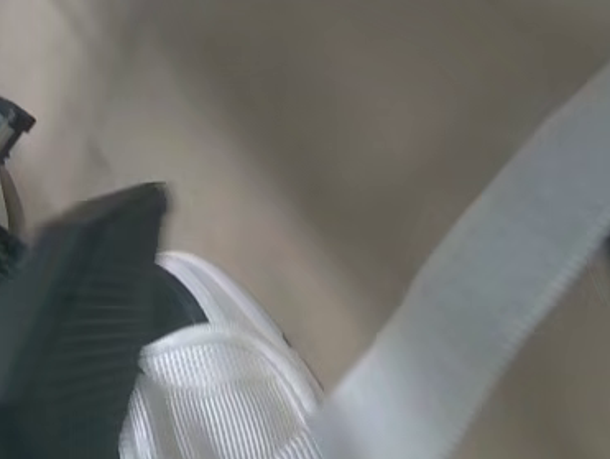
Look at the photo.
Q1. How distant is the surface at (457,257) from the surface at (267,51) in cm? Number only.
A1. 11.4

Q2. Quick check: how far is the surface at (81,310) from the surface at (275,114) in cm? Number only.
A2. 12.6

Q3. Check the photo: how much farther is the surface at (203,183) than the surface at (457,257) in cm? Number only.
A3. 11.7

Q4. Please tell me the depth of the surface at (81,310) as seen from the camera. (Unit: cm) Number only.
A4. 7.1

Q5. Between the surface at (155,66) and the surface at (278,313), which is nearer the lens?
A5. surface at (278,313)

Q6. Looking at this photo, what's the depth of the surface at (275,114) in cm? Number only.
A6. 18.8

Q7. What depth would a depth sensor at the camera report for the surface at (267,51) in cm? Number only.
A7. 19.0

